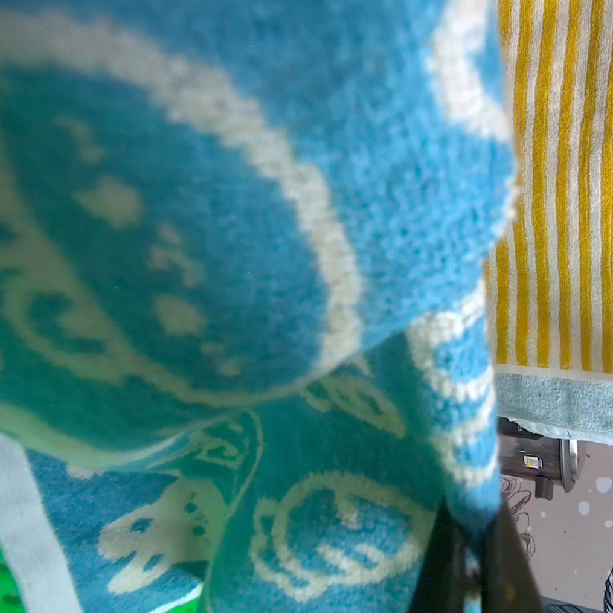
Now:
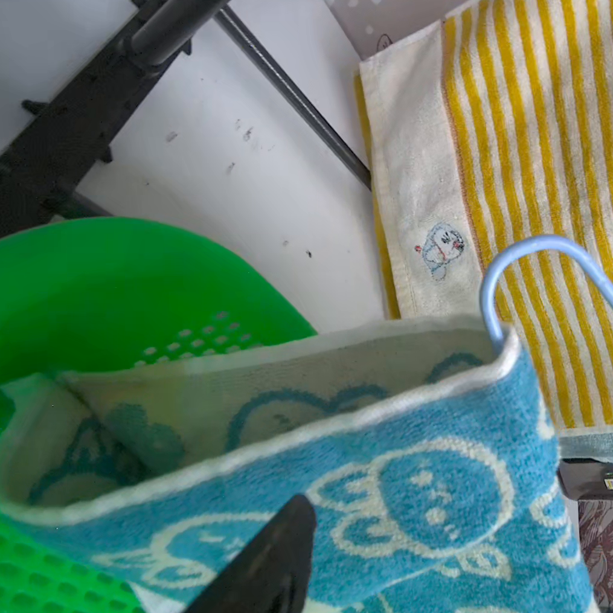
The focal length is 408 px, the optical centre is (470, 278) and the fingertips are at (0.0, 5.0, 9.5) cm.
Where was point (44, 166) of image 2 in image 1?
out of view
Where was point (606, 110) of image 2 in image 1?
out of view
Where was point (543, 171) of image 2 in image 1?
[562, 74]
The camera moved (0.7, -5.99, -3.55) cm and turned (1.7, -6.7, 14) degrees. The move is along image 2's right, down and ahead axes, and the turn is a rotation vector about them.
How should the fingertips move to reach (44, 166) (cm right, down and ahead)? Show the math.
In image 1: out of view, so can't triangulate
Estimated depth ≈ 19.0 cm
Right of the camera ≈ -19.9 cm
Down from the camera ≈ -4.9 cm
Offset = (right, down, depth) − fingertips = (-19.9, -4.9, 19.0) − (0.0, 5.0, 9.5) = (-19.9, -9.9, 9.5) cm
Between the fingers? no
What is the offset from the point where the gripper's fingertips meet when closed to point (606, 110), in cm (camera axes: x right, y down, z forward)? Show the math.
In image 1: out of view, so can't triangulate
Estimated depth ≈ 27.9 cm
Right of the camera ≈ 9.3 cm
Down from the camera ≈ -10.8 cm
Offset = (right, down, depth) − fingertips = (9.3, -10.8, 27.9) − (0.0, 5.0, 9.5) = (9.3, -15.8, 18.4) cm
Between the fingers? no
